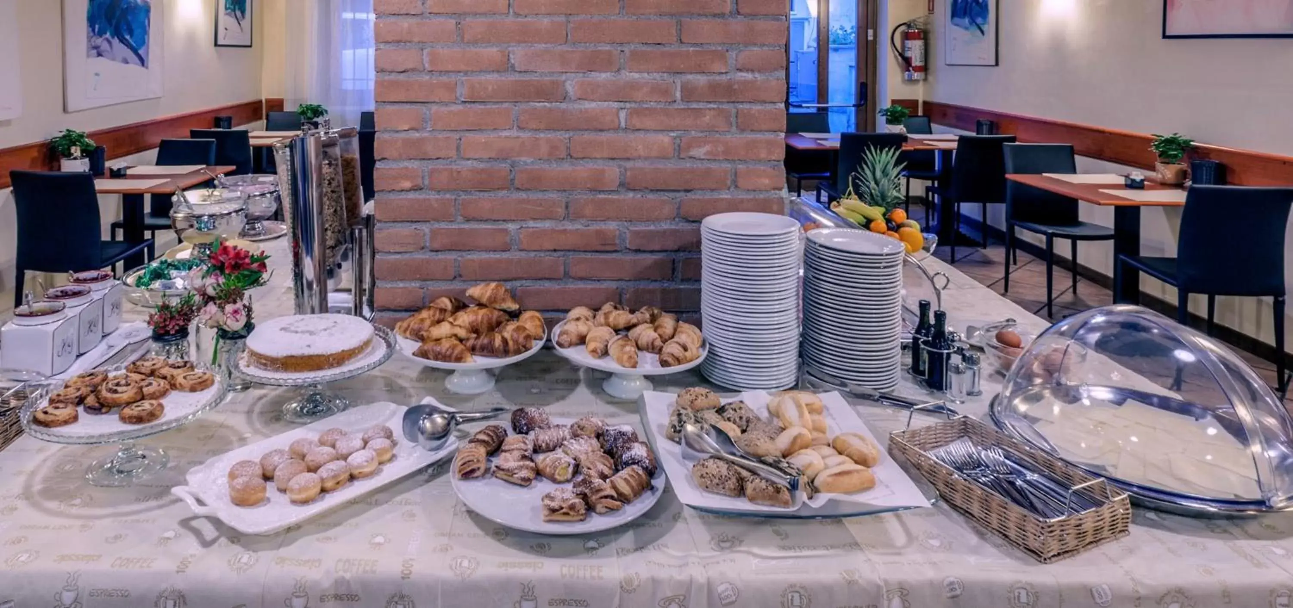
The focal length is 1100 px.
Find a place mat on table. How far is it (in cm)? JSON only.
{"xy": [1150, 195], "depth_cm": 486.4}
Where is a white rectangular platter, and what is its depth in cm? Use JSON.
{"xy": [277, 501], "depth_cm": 159.7}
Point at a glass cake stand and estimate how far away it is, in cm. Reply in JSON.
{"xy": [126, 436], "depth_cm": 162.9}
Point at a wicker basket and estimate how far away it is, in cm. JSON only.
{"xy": [1004, 509], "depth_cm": 154.4}
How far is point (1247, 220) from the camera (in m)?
4.165
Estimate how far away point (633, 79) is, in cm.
231.6
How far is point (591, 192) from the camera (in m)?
2.370
